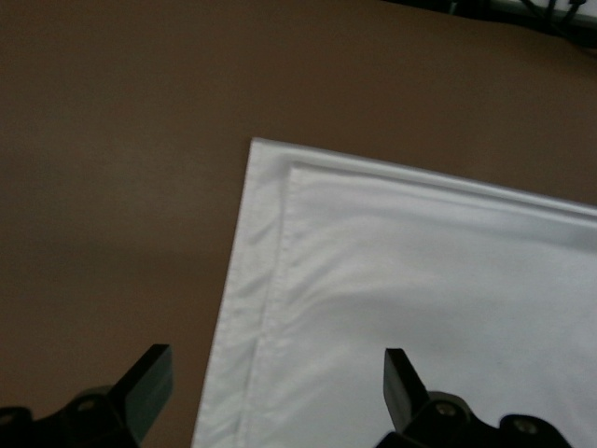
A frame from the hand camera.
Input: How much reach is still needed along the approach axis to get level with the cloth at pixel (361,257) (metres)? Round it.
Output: 0.19 metres
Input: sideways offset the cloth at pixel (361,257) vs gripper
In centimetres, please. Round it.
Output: right: 7 centimetres
